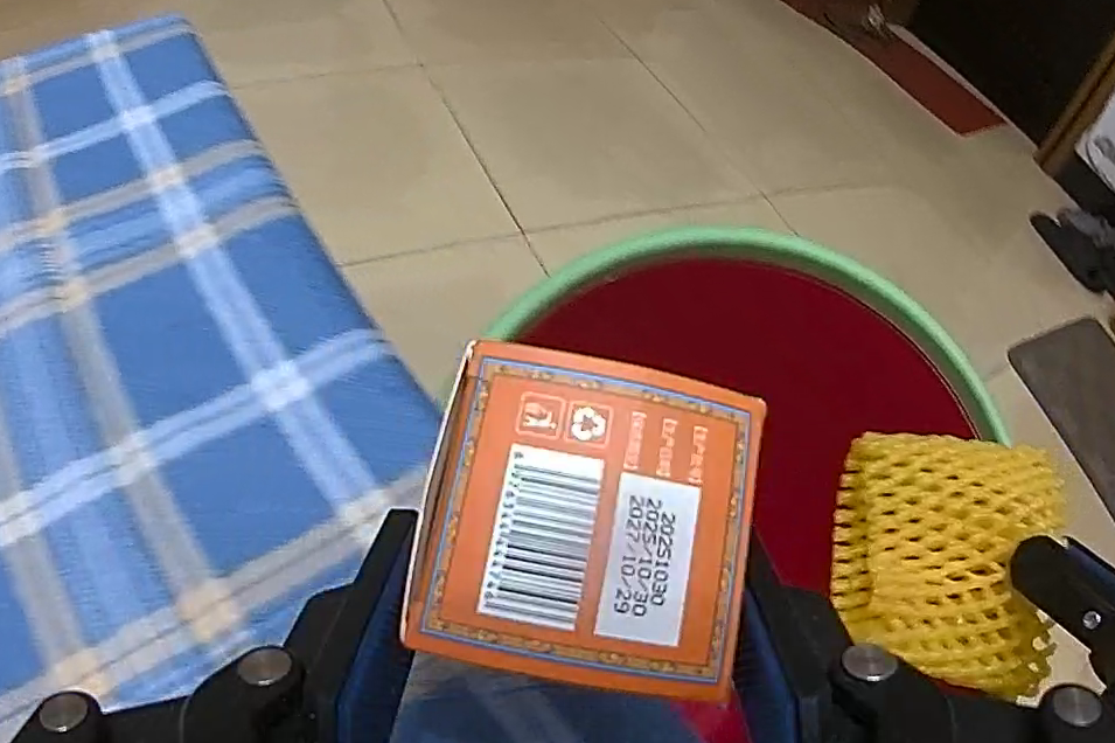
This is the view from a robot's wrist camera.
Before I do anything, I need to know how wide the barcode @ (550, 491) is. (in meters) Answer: About 0.013 m.
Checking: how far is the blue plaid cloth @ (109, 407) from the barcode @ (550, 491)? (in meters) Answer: 0.144 m
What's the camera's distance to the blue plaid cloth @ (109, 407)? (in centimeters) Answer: It's 16.5 cm away.
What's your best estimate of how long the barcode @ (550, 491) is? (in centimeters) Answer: around 2.3 cm
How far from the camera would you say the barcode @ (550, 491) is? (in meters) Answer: That's 0.094 m.
